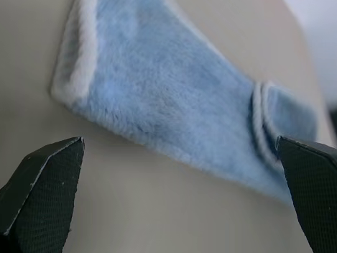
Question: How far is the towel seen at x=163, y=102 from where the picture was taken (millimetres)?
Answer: It's roughly 159 mm from the lens.

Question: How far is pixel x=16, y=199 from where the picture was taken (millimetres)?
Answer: It's roughly 60 mm from the lens.

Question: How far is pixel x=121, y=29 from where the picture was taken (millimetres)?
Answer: It's roughly 148 mm from the lens.

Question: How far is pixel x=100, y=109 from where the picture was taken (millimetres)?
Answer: It's roughly 120 mm from the lens.

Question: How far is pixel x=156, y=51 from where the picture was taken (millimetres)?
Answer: It's roughly 168 mm from the lens.

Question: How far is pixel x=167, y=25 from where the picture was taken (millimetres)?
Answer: It's roughly 187 mm from the lens.

